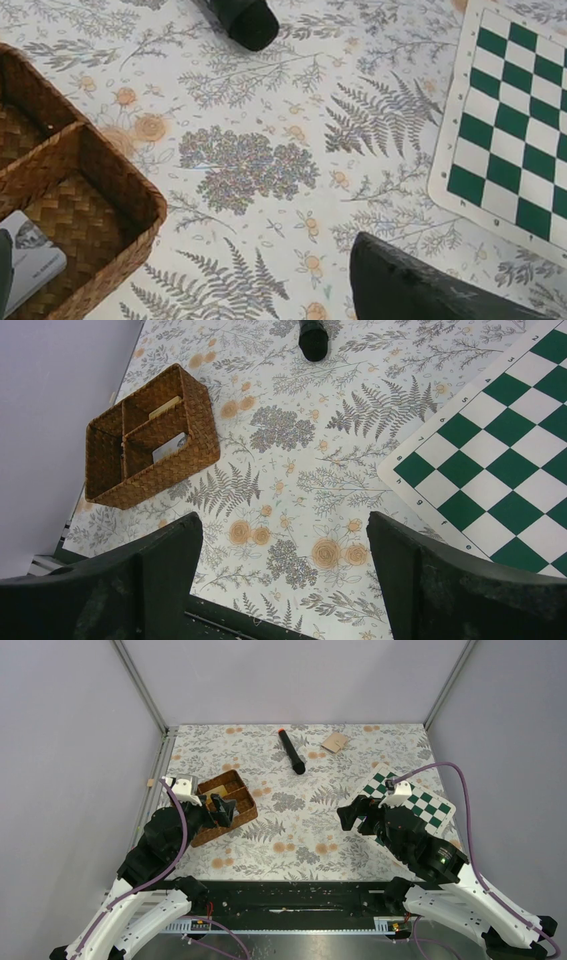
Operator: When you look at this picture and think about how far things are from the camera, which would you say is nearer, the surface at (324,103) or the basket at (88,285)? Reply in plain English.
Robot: It looks like the basket at (88,285) is nearer.
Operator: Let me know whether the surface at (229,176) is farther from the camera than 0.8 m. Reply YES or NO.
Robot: NO
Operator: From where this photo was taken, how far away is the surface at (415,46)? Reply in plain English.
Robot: Looks like 0.674 m.
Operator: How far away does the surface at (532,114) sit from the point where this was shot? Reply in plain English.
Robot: It's 0.682 m away.
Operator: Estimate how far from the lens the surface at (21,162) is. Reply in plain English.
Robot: Approximately 0.352 m.
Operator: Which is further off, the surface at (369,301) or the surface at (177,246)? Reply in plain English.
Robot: The farther one is the surface at (177,246).
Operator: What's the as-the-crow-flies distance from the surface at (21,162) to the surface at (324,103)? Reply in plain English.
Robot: My estimate is 0.318 m.
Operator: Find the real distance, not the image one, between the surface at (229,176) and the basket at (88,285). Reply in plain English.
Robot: It comes to 0.192 m.
